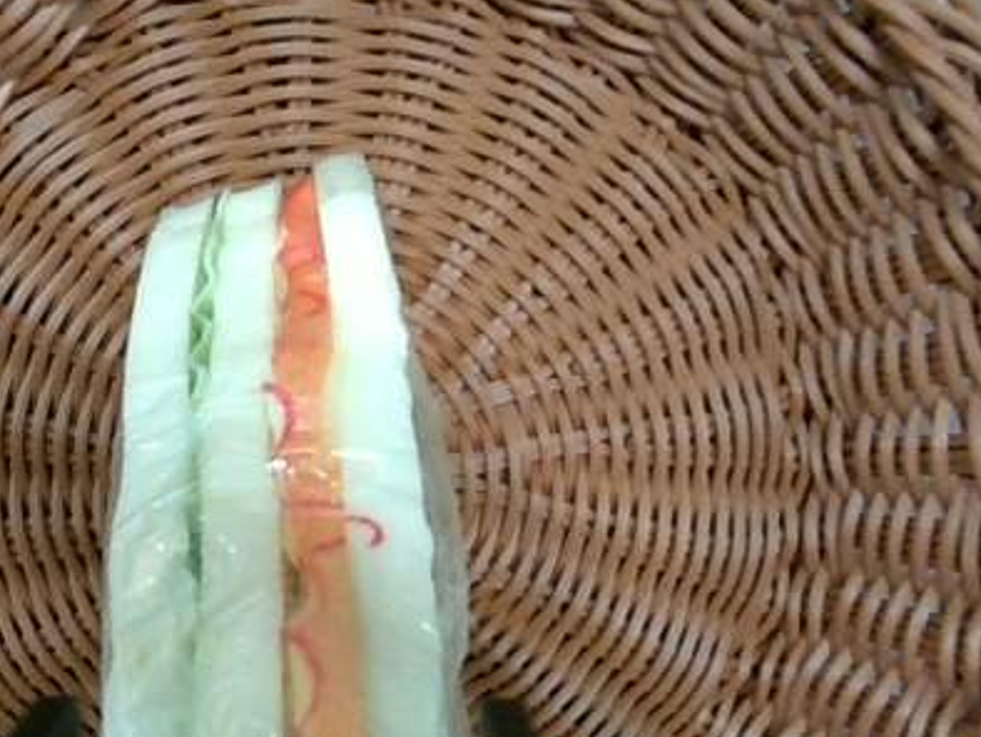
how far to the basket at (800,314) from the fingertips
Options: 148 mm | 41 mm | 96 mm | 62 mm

148 mm

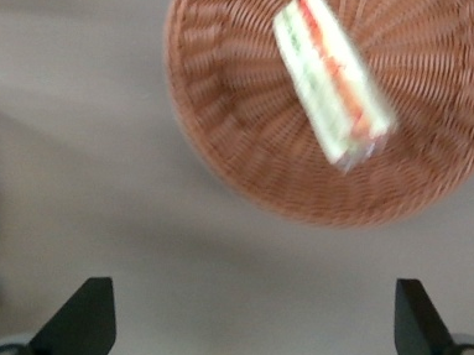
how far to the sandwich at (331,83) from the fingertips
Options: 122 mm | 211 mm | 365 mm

211 mm

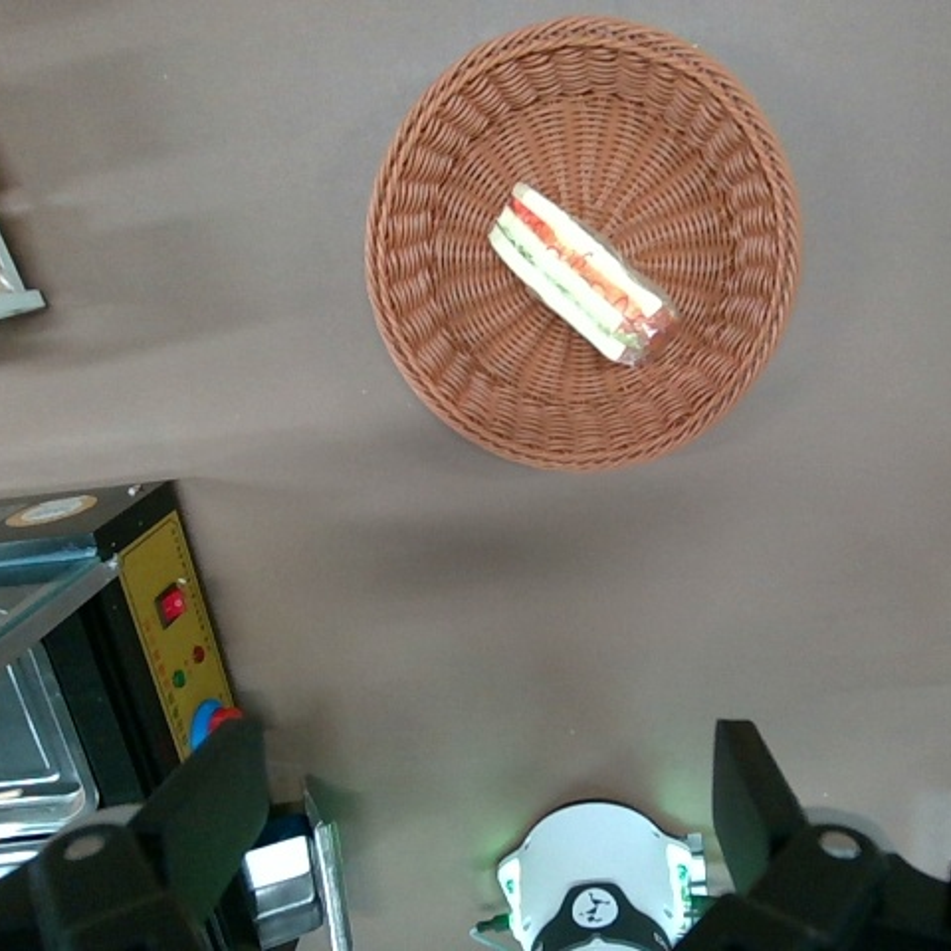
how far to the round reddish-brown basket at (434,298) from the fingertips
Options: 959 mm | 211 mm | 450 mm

450 mm

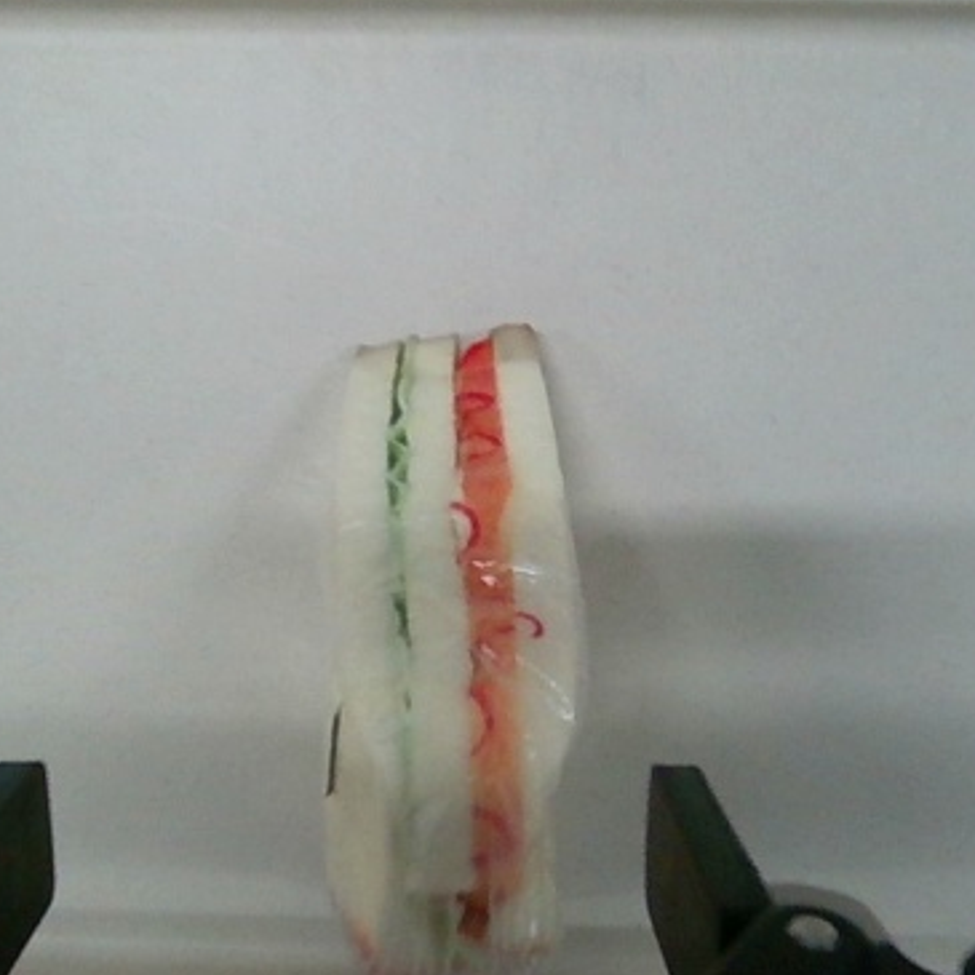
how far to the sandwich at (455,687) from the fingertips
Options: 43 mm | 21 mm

43 mm

